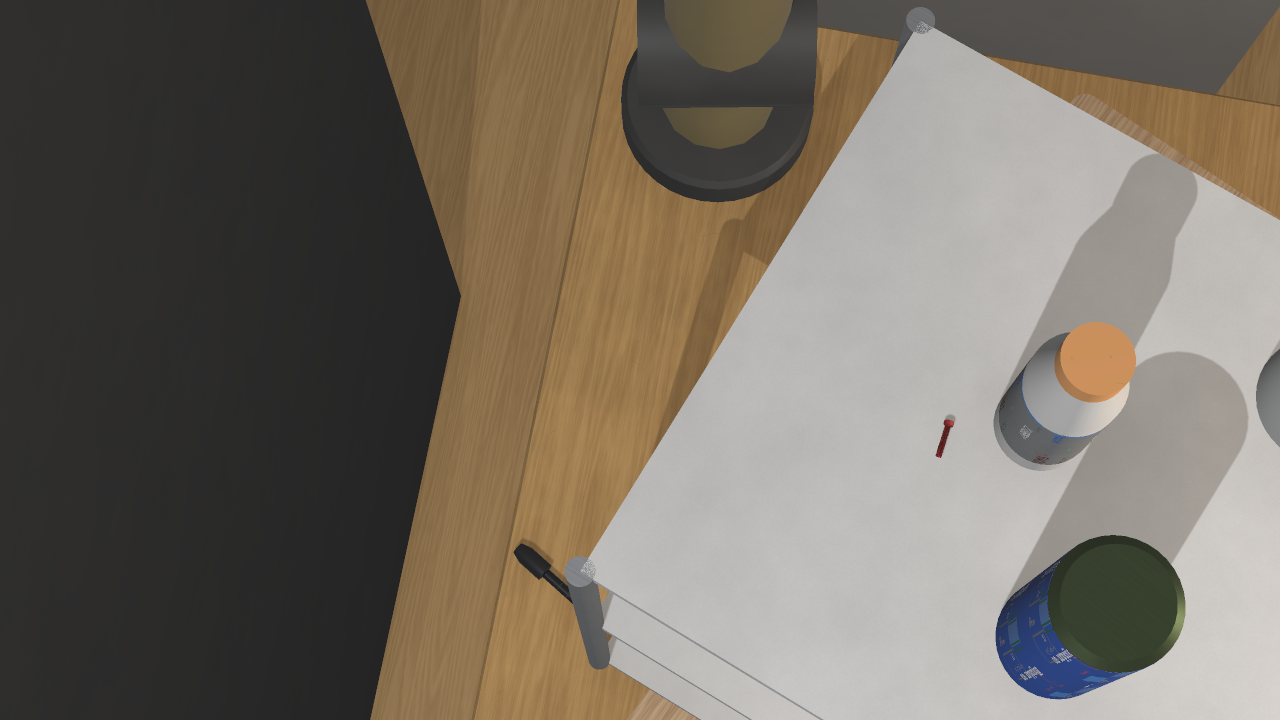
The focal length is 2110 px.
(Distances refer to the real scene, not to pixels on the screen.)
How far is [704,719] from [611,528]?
390 millimetres

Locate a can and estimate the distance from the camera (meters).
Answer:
(1091, 618), 0.807 meters

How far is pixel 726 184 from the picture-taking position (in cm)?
136.6

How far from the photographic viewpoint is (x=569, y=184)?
2391 mm

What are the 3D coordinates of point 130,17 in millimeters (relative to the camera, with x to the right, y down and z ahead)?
(-247, -166, 1023)

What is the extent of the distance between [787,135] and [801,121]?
0.044 ft

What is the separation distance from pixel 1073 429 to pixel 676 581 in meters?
0.192

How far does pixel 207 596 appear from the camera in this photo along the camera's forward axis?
1402mm

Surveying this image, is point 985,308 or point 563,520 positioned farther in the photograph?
point 563,520

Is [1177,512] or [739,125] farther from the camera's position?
[739,125]

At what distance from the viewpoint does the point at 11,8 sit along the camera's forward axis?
2.847 feet

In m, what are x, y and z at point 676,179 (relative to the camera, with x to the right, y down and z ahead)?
(0.024, -0.117, 1.369)

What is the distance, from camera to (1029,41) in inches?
76.73

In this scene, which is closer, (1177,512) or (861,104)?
(1177,512)

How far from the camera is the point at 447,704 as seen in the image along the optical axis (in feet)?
7.393

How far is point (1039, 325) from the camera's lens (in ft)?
3.192

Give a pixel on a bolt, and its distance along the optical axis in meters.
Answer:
[944, 437], 0.957 meters

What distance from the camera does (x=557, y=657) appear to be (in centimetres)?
132.7

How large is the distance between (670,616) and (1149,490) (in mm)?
224
